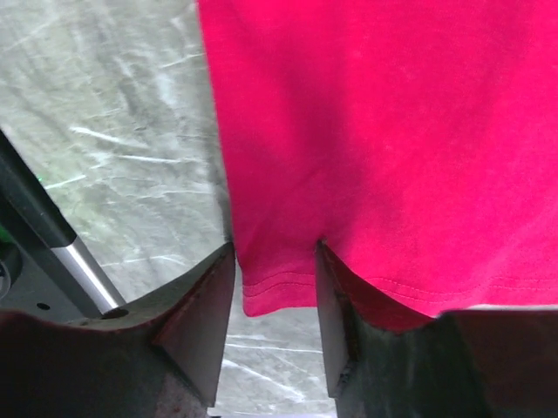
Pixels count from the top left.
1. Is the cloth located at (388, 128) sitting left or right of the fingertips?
Right
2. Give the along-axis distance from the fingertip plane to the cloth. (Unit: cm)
0.7 cm
